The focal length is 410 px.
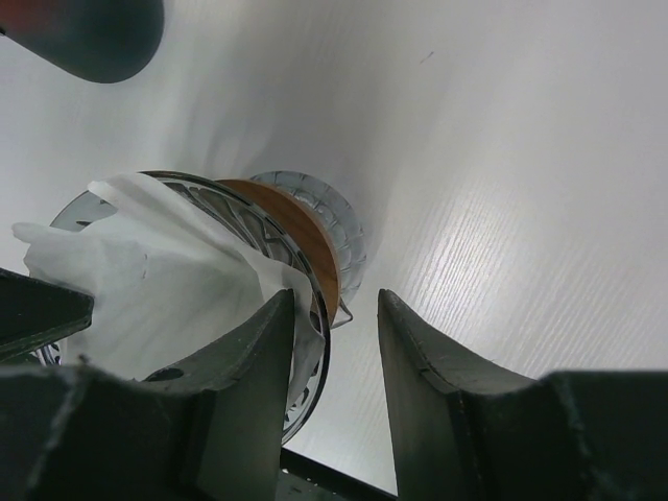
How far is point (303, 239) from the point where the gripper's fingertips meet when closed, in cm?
3.9

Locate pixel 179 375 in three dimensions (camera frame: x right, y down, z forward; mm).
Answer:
(-29, 22, 74)

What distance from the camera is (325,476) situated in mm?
334

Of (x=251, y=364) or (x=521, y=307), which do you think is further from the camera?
(x=521, y=307)

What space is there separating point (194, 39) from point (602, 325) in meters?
0.340

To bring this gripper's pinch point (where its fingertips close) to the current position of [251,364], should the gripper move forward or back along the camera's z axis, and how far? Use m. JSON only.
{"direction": "back", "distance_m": 0.068}

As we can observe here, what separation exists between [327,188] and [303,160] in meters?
0.026

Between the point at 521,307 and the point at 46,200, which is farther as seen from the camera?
the point at 46,200

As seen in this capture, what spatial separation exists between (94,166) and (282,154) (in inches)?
5.71

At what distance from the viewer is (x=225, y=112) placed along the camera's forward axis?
281 millimetres

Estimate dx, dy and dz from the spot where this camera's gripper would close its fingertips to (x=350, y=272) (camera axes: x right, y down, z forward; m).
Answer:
(0.009, -0.003, 0.142)

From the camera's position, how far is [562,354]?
285mm

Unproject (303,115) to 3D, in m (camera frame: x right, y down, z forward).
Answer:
(-0.024, -0.093, 0.275)

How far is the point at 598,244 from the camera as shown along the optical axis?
26.7 centimetres

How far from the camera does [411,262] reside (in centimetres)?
28.6

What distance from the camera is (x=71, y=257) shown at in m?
0.138

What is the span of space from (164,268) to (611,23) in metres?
0.284

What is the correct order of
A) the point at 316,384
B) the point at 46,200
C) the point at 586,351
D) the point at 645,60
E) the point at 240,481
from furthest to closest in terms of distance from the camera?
the point at 46,200
the point at 586,351
the point at 645,60
the point at 316,384
the point at 240,481

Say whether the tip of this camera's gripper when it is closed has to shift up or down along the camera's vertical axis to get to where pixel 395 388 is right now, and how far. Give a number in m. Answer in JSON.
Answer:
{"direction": "down", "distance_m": 0.017}

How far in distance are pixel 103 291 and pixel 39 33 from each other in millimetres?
171

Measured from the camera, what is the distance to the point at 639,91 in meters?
0.247

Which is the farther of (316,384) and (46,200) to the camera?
(46,200)

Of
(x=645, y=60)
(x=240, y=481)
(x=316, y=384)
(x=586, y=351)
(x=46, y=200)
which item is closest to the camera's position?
(x=240, y=481)

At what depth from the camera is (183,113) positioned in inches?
11.25

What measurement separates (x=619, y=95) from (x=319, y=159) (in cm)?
19.1

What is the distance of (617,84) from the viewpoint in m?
0.247

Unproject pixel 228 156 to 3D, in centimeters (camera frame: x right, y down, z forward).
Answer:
(-7.8, -6.8, 28.7)
